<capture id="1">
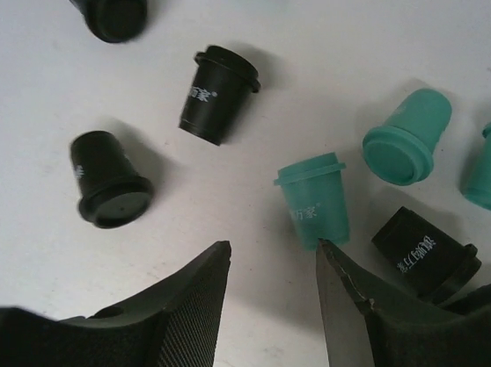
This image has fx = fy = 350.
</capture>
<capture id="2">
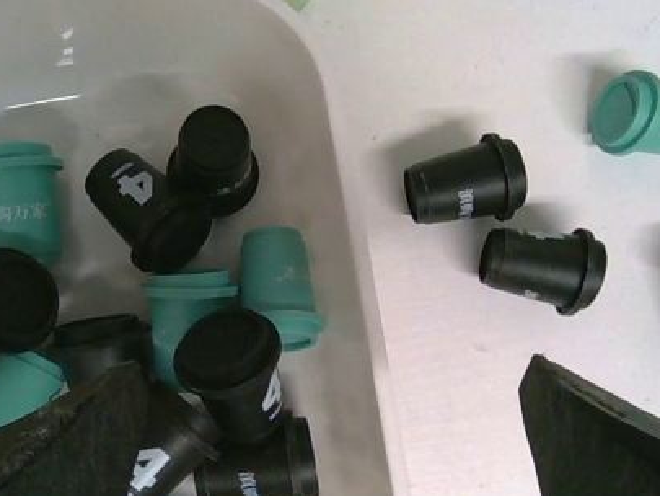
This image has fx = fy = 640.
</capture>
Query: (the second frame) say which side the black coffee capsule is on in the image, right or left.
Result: left
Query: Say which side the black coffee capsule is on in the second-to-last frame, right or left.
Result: left
